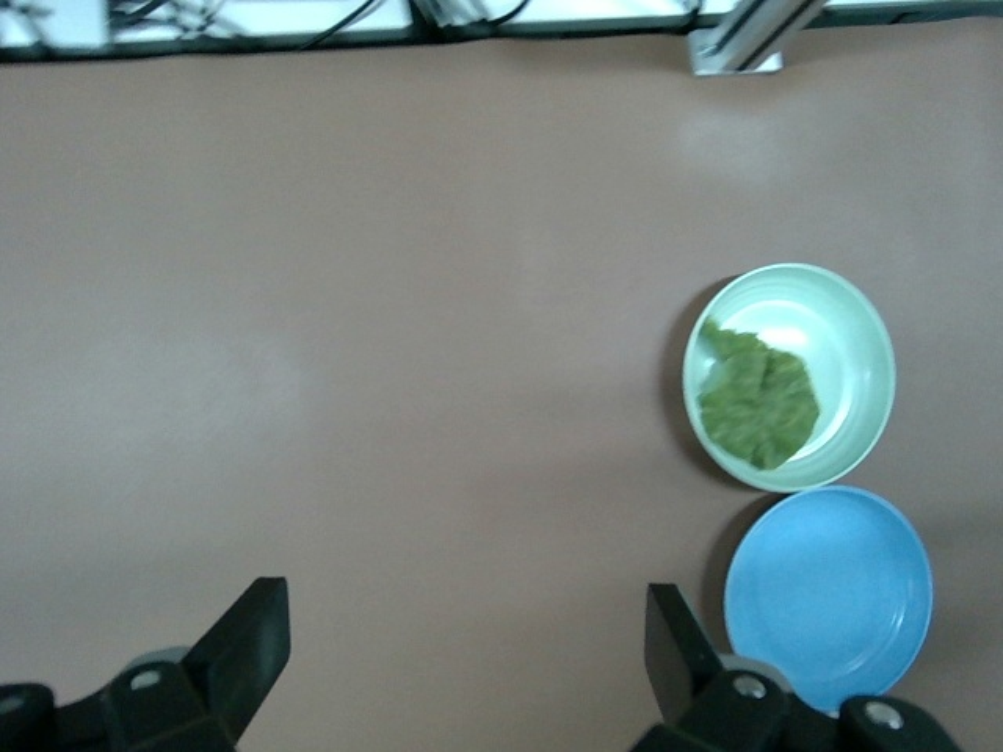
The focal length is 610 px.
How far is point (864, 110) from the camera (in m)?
0.568
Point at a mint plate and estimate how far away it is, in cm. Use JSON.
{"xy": [859, 328], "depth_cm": 54.4}
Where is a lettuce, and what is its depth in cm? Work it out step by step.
Position in the image: (760, 403)
Edge pixels: (709, 377), (812, 431)
Size in pixels = √((812 − 709)² + (431 − 377)²) = 116 px
Real size ≈ 10.8 cm
Depth = focal length × real size / size in pixels = 610 × 10.8 / 116 = 56.8 cm
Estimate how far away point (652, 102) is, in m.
0.538
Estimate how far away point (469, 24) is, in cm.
51.5
